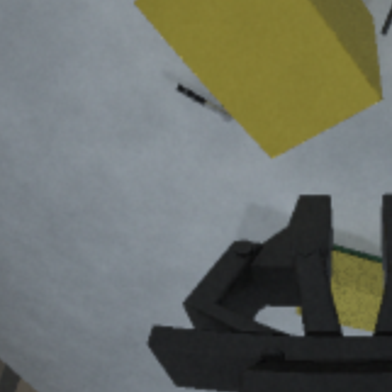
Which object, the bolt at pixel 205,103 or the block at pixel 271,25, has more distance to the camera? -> the bolt
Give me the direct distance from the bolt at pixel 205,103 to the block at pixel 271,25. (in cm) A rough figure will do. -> approximately 13 centimeters
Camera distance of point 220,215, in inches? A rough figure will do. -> approximately 14 inches
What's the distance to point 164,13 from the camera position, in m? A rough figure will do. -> approximately 0.17 meters
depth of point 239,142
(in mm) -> approximately 310 millimeters
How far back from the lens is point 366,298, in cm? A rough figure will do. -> approximately 33 centimeters
